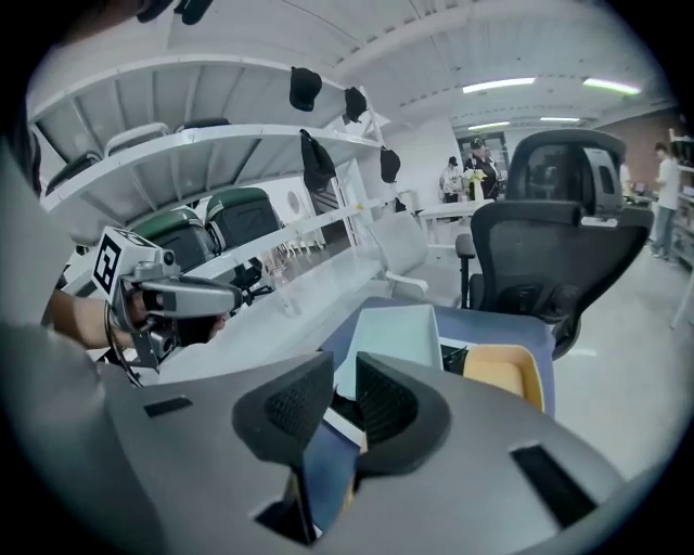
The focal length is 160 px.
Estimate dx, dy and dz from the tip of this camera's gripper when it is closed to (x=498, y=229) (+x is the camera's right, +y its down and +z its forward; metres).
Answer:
(0.330, -0.152, 0.169)

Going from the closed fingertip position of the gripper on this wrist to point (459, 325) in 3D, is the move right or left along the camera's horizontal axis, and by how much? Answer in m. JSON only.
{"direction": "right", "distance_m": 0.331}

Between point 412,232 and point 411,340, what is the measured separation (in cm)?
106.7

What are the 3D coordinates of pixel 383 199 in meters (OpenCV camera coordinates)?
(0.247, -0.539, 1.108)

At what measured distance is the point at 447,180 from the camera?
3.40 metres

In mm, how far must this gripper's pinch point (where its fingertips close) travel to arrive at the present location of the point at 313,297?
799

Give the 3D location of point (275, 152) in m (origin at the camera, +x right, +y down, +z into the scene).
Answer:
(-0.379, -0.635, 0.690)

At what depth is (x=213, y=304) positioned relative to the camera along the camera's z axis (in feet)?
0.43

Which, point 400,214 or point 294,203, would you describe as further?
point 294,203

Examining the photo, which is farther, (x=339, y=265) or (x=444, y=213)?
(x=444, y=213)

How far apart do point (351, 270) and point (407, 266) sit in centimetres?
40.9

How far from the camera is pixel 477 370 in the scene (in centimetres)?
20.7

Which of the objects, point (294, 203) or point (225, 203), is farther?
point (294, 203)

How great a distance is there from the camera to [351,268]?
1.16 m

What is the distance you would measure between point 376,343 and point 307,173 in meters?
0.67

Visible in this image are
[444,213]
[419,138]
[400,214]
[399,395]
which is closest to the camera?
[399,395]

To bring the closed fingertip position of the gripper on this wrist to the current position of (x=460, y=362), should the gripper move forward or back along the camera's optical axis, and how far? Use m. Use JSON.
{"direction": "forward", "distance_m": 0.151}

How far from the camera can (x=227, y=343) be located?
2.159ft

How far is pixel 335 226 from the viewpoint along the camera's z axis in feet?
15.32

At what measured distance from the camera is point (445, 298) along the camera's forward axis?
2.845 ft

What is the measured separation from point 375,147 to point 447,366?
1419 mm

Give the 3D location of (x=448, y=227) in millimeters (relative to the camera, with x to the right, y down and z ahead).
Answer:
(2563, -1230, 3766)

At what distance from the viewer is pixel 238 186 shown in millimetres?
877

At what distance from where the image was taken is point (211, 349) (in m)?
0.63

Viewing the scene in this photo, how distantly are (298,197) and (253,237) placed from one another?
382.3 cm

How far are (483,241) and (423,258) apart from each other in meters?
0.96

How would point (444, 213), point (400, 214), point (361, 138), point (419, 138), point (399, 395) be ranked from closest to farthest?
1. point (399, 395)
2. point (361, 138)
3. point (400, 214)
4. point (444, 213)
5. point (419, 138)
